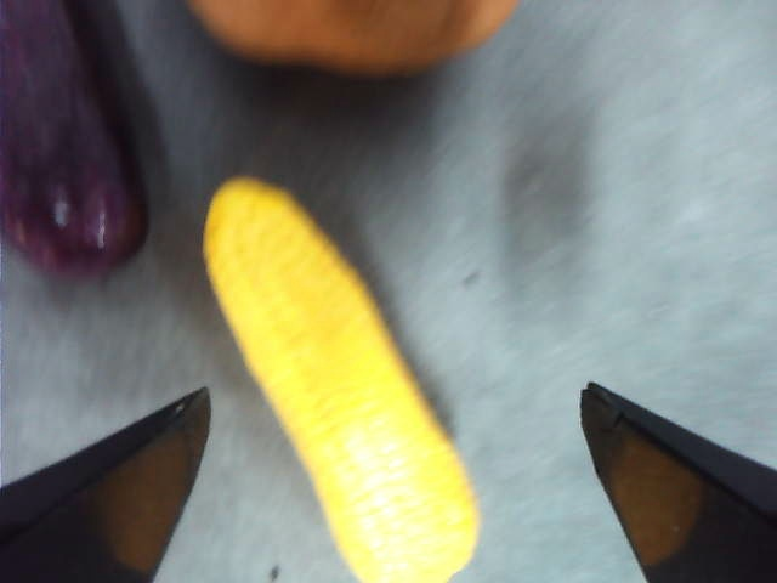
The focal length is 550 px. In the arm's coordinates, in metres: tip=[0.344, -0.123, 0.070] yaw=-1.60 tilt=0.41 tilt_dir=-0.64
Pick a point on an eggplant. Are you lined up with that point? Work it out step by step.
Eggplant: at (61, 184)
Going straight down, the gripper lands at: (381, 389)
Offset right in the image ≈ -0.077 m
Offset up in the image ≈ 0.054 m
Image right, in the arm's axes = (cos(yaw), sin(yaw)) = (cos(-1.60), sin(-1.60)) = (-0.029, -1.000)
Image up, in the arm's axes = (-sin(yaw), cos(yaw)) = (1.000, -0.029)
Move = offset right × image right + offset up × image up = -0.077 × (-0.029, -1.000) + 0.054 × (1.000, -0.029) = (0.056, 0.075) m
Goal = tip + move = (0.344, -0.123) + (0.056, 0.075) = (0.400, -0.048) m
Length of the move = √(0.056² + 0.075²) = 0.094 m
Lined up (within 0.02 m)? 0.094 ≥ 0.02, so no
